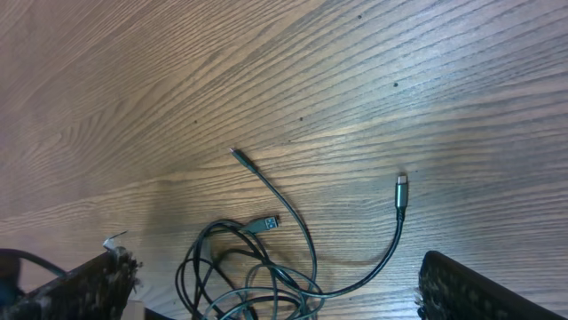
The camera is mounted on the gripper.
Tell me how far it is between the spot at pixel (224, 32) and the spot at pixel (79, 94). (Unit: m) 0.298 metres.
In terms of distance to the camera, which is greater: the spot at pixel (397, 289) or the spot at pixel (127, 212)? The spot at pixel (127, 212).
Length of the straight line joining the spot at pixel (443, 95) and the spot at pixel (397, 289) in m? 0.185 metres.
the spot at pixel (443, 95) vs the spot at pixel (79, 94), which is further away The spot at pixel (79, 94).
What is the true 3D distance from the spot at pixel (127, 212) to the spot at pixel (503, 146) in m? 0.483 metres.
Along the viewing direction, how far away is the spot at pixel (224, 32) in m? 0.315 metres.
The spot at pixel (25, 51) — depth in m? 0.503 metres.
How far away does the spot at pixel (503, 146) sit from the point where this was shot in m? 0.221 metres.
